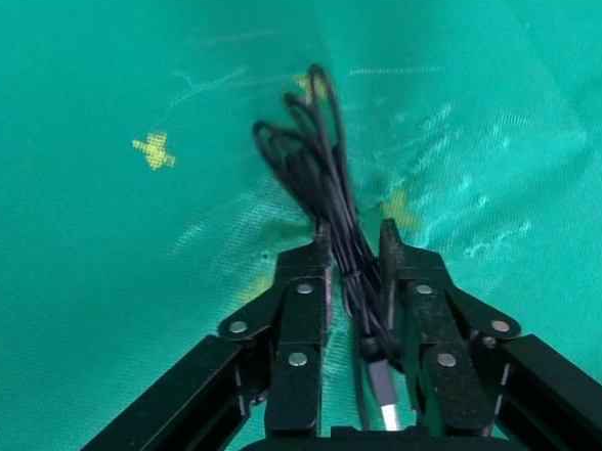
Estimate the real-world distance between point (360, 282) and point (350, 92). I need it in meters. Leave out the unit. 0.080
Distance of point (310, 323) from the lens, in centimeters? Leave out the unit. 9.7
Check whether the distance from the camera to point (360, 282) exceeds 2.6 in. yes
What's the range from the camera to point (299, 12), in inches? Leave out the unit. 7.3
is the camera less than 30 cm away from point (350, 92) yes
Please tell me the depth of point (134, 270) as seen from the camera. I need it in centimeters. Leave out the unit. 16.8
